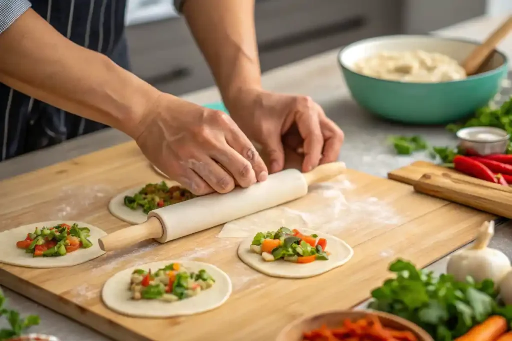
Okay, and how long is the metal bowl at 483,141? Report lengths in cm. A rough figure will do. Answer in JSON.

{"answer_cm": 6}

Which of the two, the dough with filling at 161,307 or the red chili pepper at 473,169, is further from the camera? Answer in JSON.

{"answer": "red chili pepper"}

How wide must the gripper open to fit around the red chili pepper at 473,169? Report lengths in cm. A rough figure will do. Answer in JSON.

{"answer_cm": 2}

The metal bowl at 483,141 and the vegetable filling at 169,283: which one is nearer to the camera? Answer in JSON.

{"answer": "vegetable filling"}

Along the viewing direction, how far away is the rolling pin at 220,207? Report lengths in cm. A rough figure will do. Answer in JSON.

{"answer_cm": 131}

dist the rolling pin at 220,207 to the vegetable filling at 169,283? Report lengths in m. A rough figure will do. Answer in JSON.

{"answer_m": 0.17}

